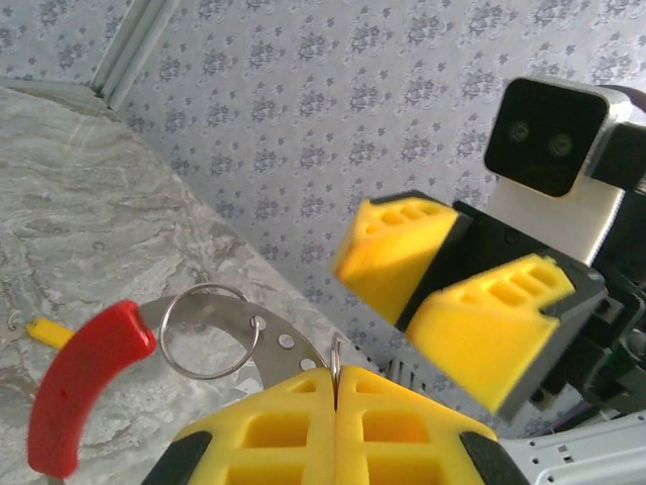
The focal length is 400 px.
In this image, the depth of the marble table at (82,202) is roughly 47.2 cm.
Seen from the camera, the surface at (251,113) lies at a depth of 68.5 cm.
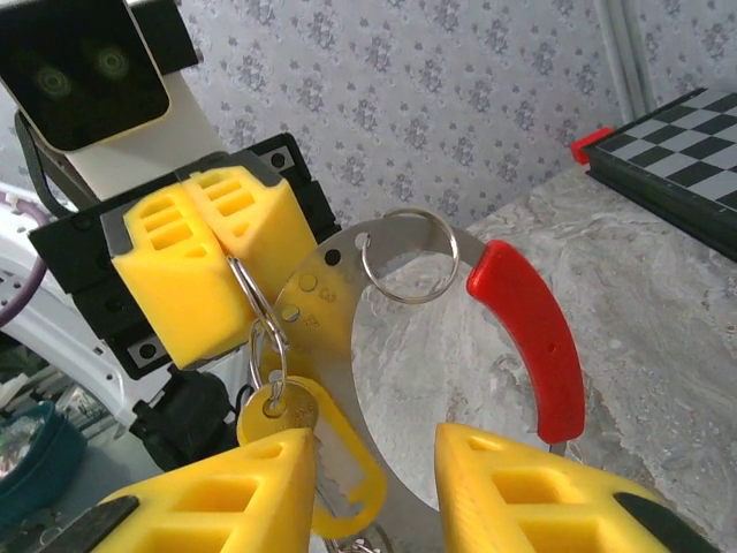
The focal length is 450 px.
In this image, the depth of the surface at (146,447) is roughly 42.3 cm.
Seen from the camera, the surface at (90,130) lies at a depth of 14.8 cm.
